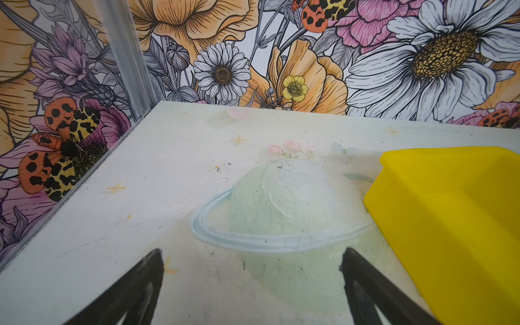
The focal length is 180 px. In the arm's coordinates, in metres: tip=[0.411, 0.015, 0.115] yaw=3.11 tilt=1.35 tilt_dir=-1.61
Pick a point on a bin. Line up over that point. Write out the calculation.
Bin: at (450, 225)
Spot straight below the gripper: (247, 317)
Gap right in the picture ≈ 0.163 m
Gap up in the picture ≈ 0.040 m
Picture right, in the arm's axes = (cos(yaw), sin(yaw)) = (cos(3.11), sin(3.11)) = (-1.000, 0.032)
Picture up, in the arm's axes = (-sin(yaw), cos(yaw)) = (-0.032, -1.000)
Move = gap right * picture right + gap up * picture up = 0.163 * (-1.000, 0.032) + 0.040 * (-0.032, -1.000) = (-0.164, -0.035) m
New position = tip + move = (0.411, 0.015) + (-0.164, -0.035) = (0.247, -0.020) m
Length of the move = sqrt((-0.164)^2 + (-0.035)^2) = 0.168 m
Lined up to begin with (within 0.02 m)? 0.168 >= 0.02, so no
